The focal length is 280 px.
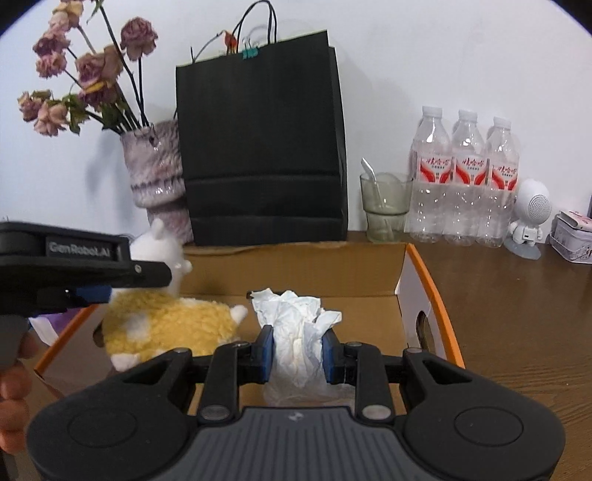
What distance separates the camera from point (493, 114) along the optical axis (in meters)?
0.328

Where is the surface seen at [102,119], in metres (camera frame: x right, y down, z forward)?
(-0.359, -0.271, 0.357)

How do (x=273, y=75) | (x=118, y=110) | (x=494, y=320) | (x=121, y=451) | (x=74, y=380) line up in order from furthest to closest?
(x=118, y=110) > (x=273, y=75) > (x=494, y=320) > (x=74, y=380) > (x=121, y=451)

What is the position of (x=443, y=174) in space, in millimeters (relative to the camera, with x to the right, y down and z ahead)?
(225, -142, 365)

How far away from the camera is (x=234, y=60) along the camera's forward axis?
1.027 feet

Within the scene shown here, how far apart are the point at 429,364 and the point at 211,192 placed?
0.410 m

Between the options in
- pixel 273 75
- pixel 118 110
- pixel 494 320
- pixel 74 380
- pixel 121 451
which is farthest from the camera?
pixel 118 110

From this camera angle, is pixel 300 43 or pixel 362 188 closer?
pixel 300 43

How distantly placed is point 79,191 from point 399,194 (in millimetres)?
885

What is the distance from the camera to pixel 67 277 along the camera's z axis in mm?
93

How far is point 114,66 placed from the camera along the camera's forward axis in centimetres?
26.2

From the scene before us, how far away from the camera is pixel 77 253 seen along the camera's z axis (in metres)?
0.095

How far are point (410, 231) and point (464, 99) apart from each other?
10.12 inches

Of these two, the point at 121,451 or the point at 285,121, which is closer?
the point at 121,451

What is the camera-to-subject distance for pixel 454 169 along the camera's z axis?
1.178 ft

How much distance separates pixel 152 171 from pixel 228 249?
24.3 cm

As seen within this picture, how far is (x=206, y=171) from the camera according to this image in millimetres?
399

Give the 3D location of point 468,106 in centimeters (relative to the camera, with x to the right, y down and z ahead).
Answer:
(28.8, -26.9, 33.6)

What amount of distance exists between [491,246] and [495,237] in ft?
0.062

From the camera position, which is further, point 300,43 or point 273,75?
point 273,75

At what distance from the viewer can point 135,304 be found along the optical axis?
169 millimetres

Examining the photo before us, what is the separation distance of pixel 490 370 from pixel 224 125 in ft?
1.493

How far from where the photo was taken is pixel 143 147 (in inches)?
15.20
